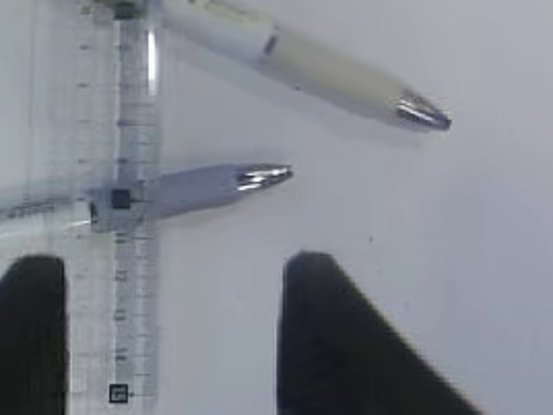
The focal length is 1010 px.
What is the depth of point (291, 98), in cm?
28.1
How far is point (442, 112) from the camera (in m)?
0.278
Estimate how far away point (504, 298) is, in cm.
28.2
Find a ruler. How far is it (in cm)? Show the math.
Location: (98, 54)
Opposite edges: (33, 108), (157, 109)
Size in pixels = √((157 - 33)² + (109 - 108)²) = 124 px
True size ≈ 3.4 cm
Depth = focal length · true size / size in pixels = 1010 · 3.4 / 124 = 27.7 cm
